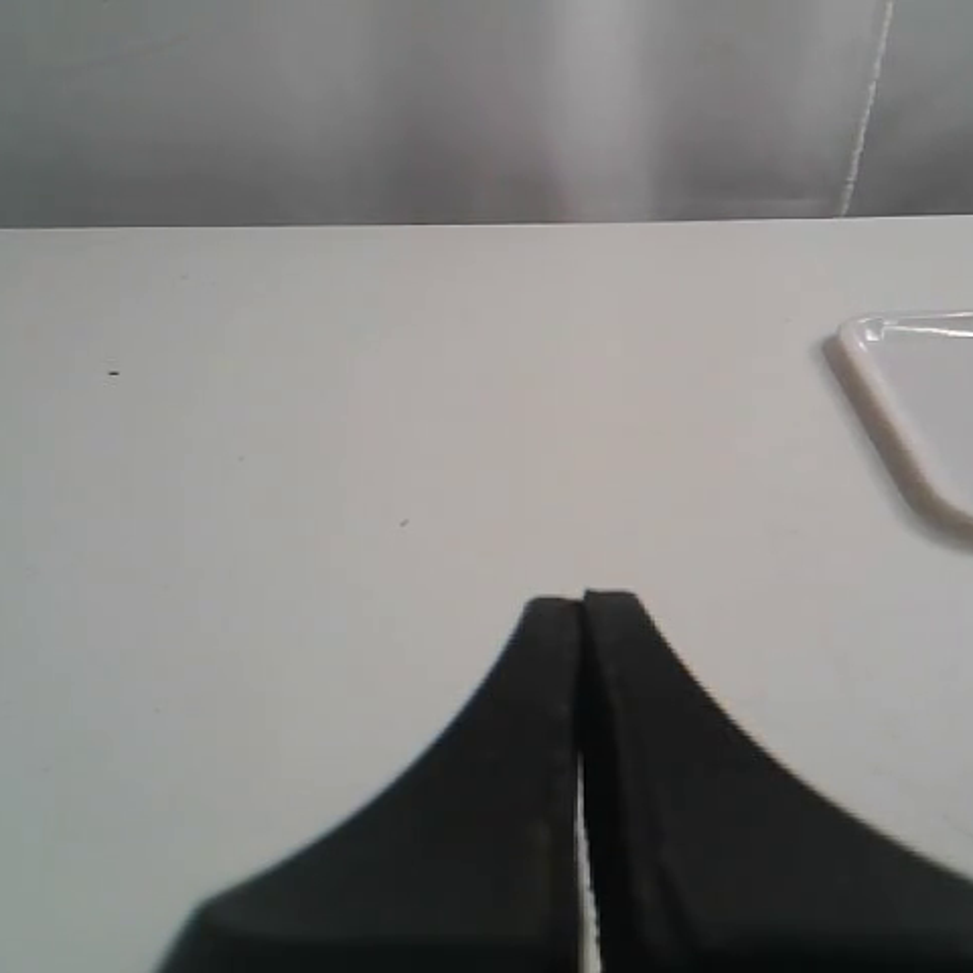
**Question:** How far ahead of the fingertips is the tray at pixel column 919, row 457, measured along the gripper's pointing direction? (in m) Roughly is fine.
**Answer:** About 0.31 m, forward only.

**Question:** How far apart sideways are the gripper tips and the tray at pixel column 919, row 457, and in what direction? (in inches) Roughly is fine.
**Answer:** For the tray at pixel column 919, row 457: 6 in to the right.

